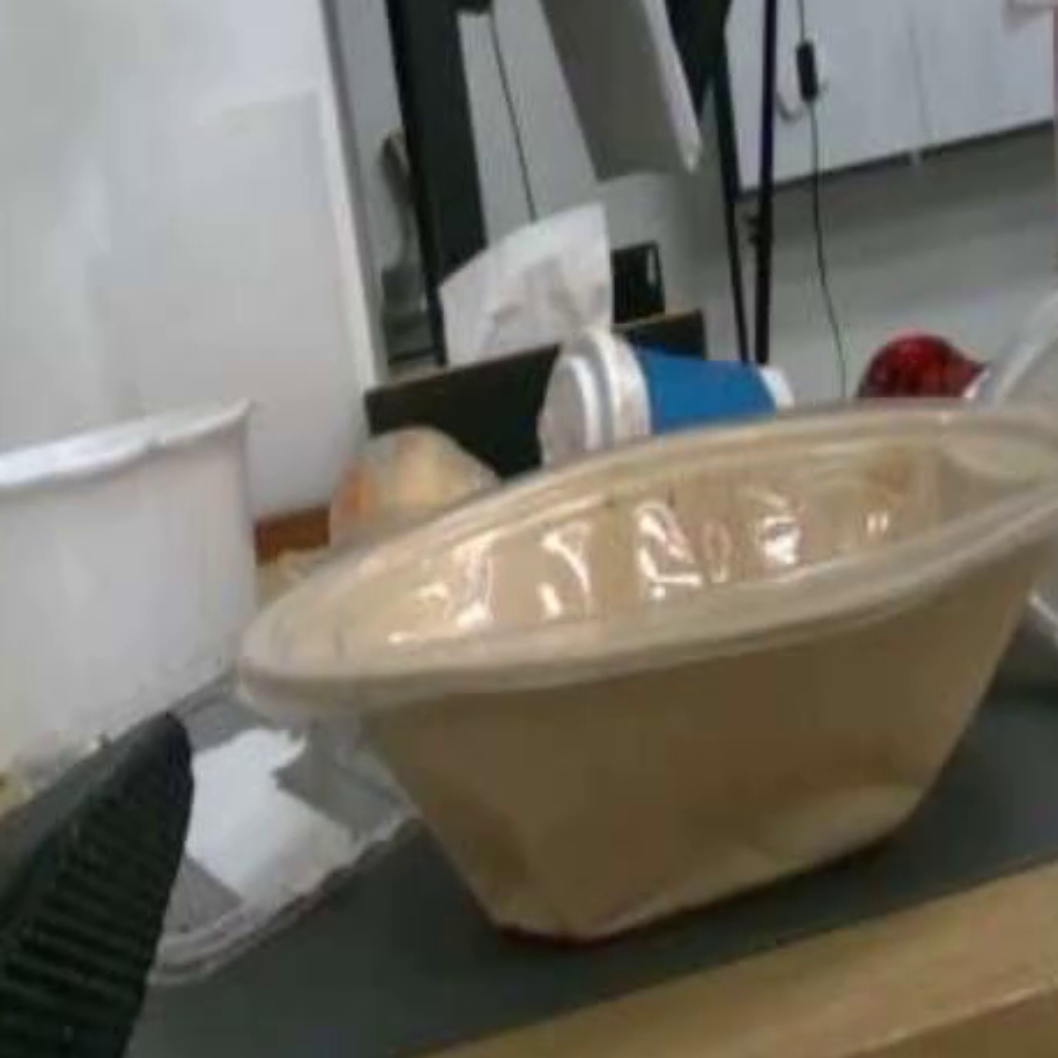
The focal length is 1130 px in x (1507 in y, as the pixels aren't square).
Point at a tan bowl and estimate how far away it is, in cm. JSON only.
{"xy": [671, 696], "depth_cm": 21.3}
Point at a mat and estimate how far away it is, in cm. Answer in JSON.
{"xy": [416, 945], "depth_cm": 26.8}
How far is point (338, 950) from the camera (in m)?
0.27
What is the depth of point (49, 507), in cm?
42.7
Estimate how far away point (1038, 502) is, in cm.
21.7
